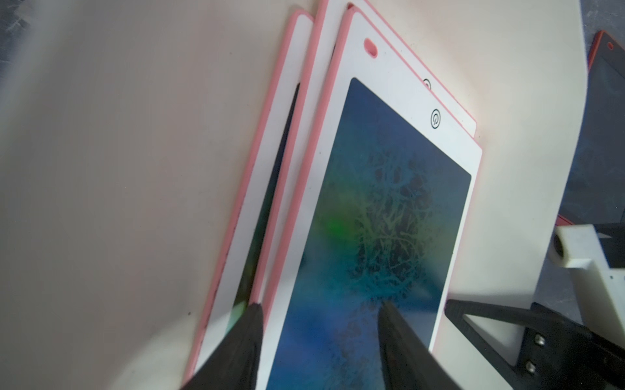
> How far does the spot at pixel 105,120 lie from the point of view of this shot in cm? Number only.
7.3
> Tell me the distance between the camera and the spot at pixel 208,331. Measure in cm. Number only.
9.4
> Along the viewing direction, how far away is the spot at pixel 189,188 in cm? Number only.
8.6
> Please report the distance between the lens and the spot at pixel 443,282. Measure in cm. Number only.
17.2
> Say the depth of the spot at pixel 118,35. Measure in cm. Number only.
7.1
